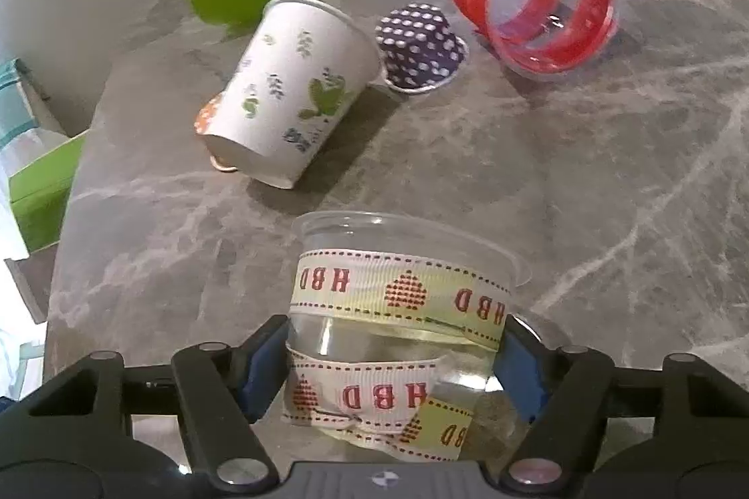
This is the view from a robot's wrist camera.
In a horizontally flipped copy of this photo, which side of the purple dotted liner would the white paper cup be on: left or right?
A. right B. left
A
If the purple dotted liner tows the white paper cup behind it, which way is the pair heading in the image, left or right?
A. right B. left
A
